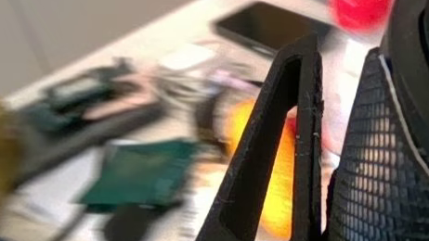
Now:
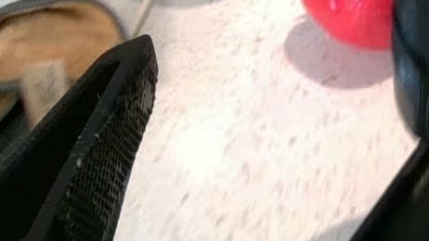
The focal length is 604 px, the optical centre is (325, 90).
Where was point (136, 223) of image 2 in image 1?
out of view
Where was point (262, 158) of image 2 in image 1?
out of view
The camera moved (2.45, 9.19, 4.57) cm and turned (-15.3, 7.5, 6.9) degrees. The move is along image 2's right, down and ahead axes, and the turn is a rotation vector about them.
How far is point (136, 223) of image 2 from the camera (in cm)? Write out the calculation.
In image 1: out of view, so can't triangulate
Estimated depth ~ 27.5 cm
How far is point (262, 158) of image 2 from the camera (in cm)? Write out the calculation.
In image 1: out of view, so can't triangulate
Estimated depth ~ 28.8 cm
